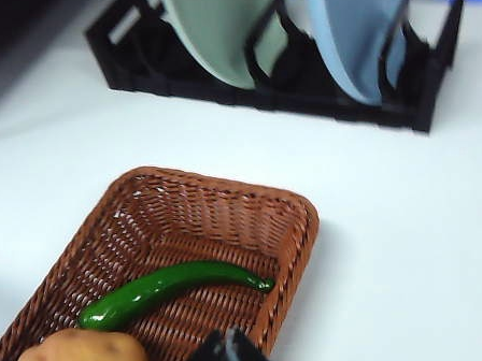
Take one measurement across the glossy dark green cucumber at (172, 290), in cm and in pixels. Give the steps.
Physical size ≈ 14.1 cm
Endpoints: (80, 315), (249, 271)
Size in pixels = √((249 - 80)² + (315 - 271)²) = 175 px
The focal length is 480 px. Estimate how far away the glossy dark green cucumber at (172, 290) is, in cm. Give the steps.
Depth = focal length · physical size / size in pixels = 480 · 14.1 / 175 = 38.7 cm
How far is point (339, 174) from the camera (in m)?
0.489
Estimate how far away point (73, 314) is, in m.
0.411
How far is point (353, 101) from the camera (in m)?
0.513
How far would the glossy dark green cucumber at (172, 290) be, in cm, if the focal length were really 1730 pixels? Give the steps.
Depth = focal length · physical size / size in pixels = 1730 · 14.1 / 175 = 139.4 cm
